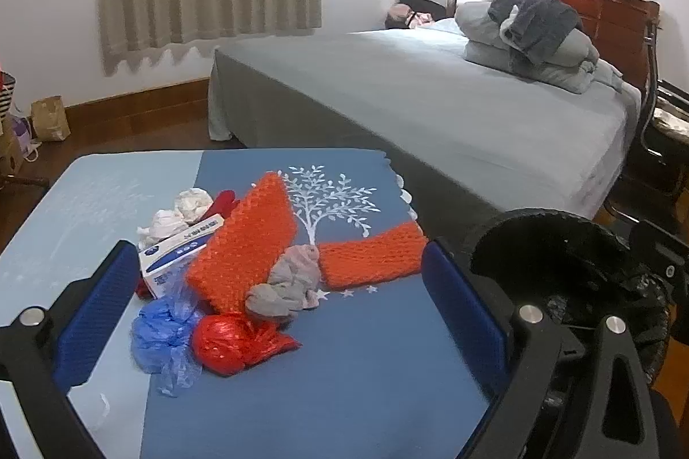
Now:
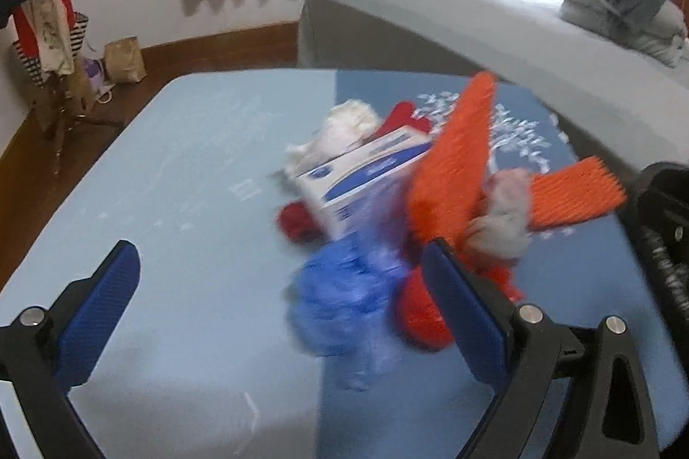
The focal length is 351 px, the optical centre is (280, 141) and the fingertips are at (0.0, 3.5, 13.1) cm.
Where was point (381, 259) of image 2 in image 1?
[183, 312]
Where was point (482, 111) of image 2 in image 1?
[268, 203]
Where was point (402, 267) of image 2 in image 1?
[197, 318]
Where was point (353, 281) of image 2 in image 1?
[162, 325]
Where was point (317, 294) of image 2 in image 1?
[140, 333]
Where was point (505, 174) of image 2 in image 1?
[293, 249]
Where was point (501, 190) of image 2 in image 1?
[281, 263]
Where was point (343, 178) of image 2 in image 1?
[163, 256]
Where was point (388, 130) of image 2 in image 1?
[206, 216]
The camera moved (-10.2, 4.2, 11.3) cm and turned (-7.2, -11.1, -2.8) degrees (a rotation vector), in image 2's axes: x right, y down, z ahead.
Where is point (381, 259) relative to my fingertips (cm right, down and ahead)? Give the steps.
Same point in image 1: (183, 312)
Lens distortion: too large to triangulate
Depth by eye ~ 20.3 cm
Right of the camera ~ 6.2 cm
Down from the camera ~ 7.4 cm
From the fingertips = (right, down, depth) - fingertips = (6.2, 7.4, 20.3) - (0.0, 3.5, 13.1) = (6.2, 3.9, 7.2) cm
Would the fingertips close on that exact spot? no
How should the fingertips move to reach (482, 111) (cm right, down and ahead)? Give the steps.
Same point in image 1: (268, 203)
Lens distortion: too large to triangulate
Depth by eye ~ 23.3 cm
Right of the camera ~ 15.2 cm
Down from the camera ~ -2.3 cm
From the fingertips = (right, down, depth) - fingertips = (15.2, -2.3, 23.3) - (0.0, 3.5, 13.1) = (15.2, -5.8, 10.2) cm
Would the fingertips close on that exact spot? no
